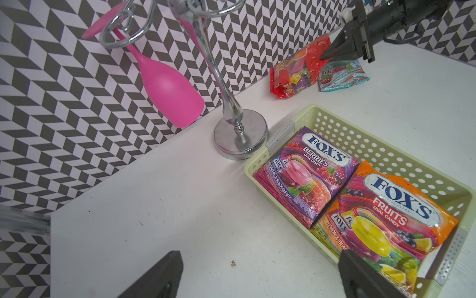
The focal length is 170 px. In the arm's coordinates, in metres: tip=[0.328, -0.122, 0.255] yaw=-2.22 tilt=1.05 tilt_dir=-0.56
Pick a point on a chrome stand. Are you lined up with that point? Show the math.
Chrome stand: pixel (240, 133)
Where the gripper would land if lowered straight down: (274, 269)
Gap right in the picture ≈ -0.062 m
Gap up in the picture ≈ 0.274 m
Picture right, in the arm's axes = (cos(yaw), sin(yaw)) = (cos(-2.22), sin(-2.22)) = (-0.605, -0.797)
Picture up, in the arm's axes = (-sin(yaw), cos(yaw)) = (0.797, -0.605)
Move = gap right × picture right + gap up × picture up = -0.062 × (-0.605, -0.797) + 0.274 × (0.797, -0.605) = (0.256, -0.116) m
Target = tip + move = (0.328, -0.122) + (0.256, -0.116) = (0.584, -0.238) m
Distance to move = √(0.256² + (-0.116)²) = 0.281 m
Lined up (within 0.02 m)? 0.281 ≥ 0.02, so no
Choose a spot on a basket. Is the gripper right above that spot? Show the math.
Basket: pixel (329, 129)
Where the gripper would land if lowered straight down: (274, 269)
Gap right in the picture ≈ 0.140 m
Gap up in the picture ≈ 0.238 m
Picture right, in the arm's axes = (cos(yaw), sin(yaw)) = (cos(-2.22), sin(-2.22)) = (-0.605, -0.797)
Picture up, in the arm's axes = (-sin(yaw), cos(yaw)) = (0.797, -0.605)
Move = gap right × picture right + gap up × picture up = 0.140 × (-0.605, -0.797) + 0.238 × (0.797, -0.605) = (0.105, -0.256) m
Target = tip + move = (0.328, -0.122) + (0.105, -0.256) = (0.433, -0.378) m
Distance to move = √(0.105² + (-0.256)²) = 0.277 m
Lined up (within 0.02 m)? 0.277 ≥ 0.02, so no
